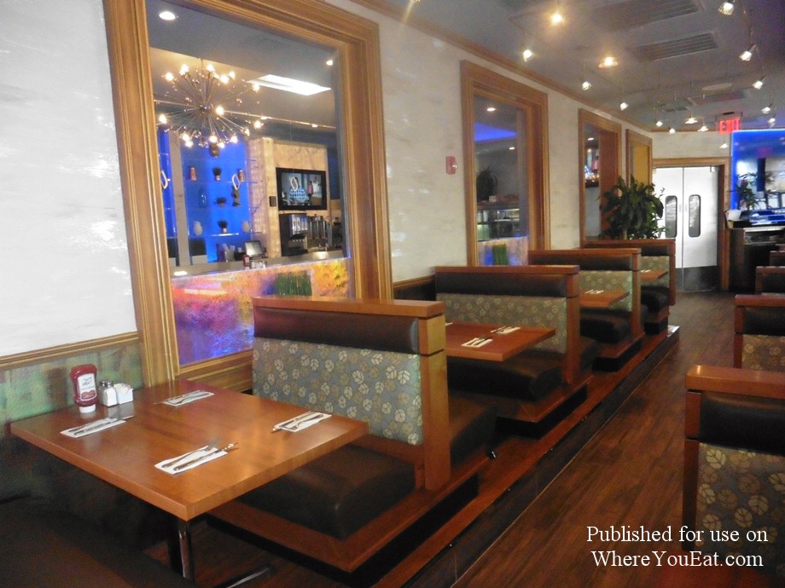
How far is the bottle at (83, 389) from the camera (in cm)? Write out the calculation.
Edges: (83, 364), (85, 414)
Actual size ≈ 20.4 cm
Apparent size = sqrt((85 - 83)^2 + (414 - 364)^2) = 50 px
Focal length ≈ 540 px
Distance = focal length * actual size / apparent size = 540 * 20.4 / 50 = 220.3 cm
